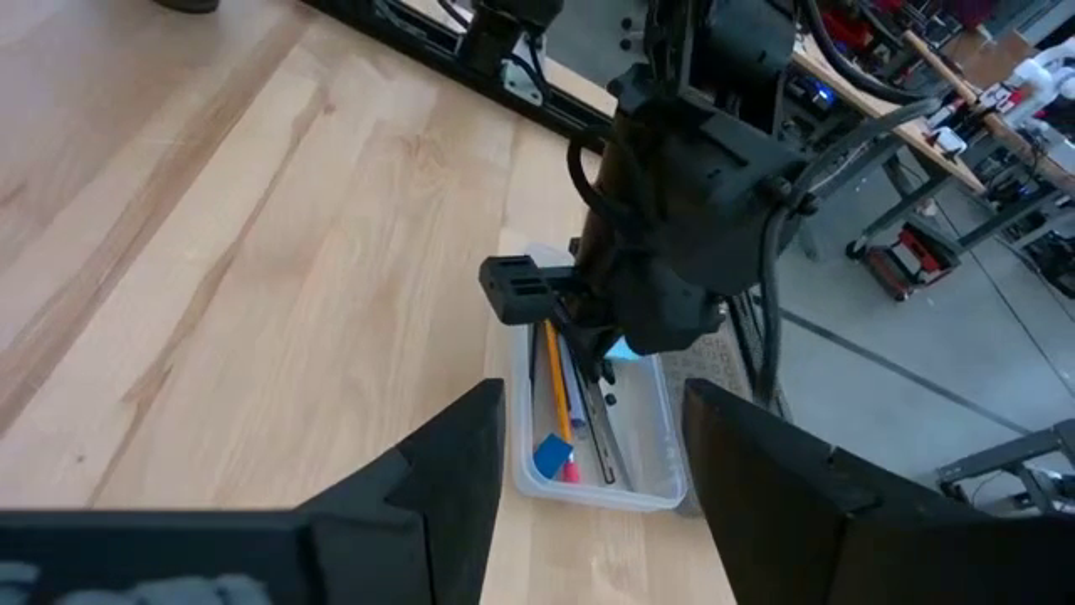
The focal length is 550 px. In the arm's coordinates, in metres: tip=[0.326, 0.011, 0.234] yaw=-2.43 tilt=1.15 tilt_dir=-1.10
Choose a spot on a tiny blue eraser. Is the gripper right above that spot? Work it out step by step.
Tiny blue eraser: at (555, 451)
Going straight down, the gripper lands: below the image
Error right in the image ≈ 0.122 m
Error up in the image ≈ 0.118 m
Image right, in the arm's axes = (cos(yaw), sin(yaw)) = (cos(-2.43), sin(-2.43)) = (-0.757, -0.653)
Image up, in the arm's axes = (-sin(yaw), cos(yaw)) = (0.653, -0.757)
Move = error right × image right + error up × image up = 0.122 × (-0.757, -0.653) + 0.118 × (0.653, -0.757) = (-0.015, -0.169) m
Target = tip + move = (0.326, 0.011) + (-0.015, -0.169) = (0.311, -0.158) m
Distance to move = √((-0.015)² + (-0.169)²) = 0.170 m
Lined up (within 0.02 m)? 0.170 ≥ 0.02, so no
